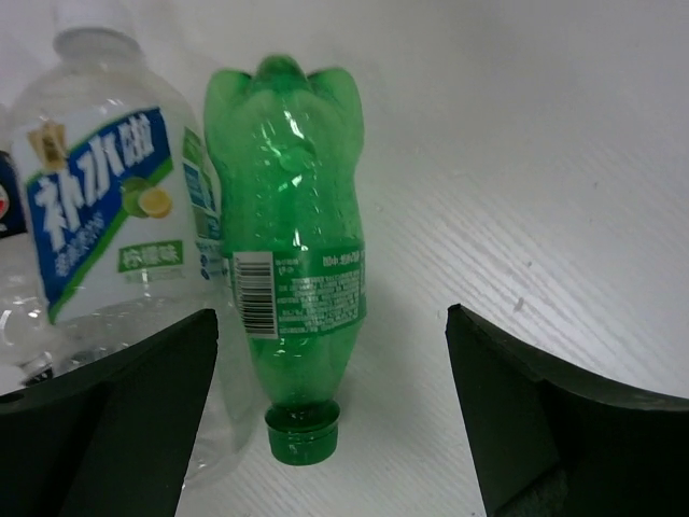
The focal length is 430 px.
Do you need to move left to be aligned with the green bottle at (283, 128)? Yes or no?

yes

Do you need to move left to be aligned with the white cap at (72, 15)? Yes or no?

yes

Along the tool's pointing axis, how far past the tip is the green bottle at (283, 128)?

~5.0 cm

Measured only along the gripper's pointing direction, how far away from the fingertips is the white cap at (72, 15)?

~9.9 cm

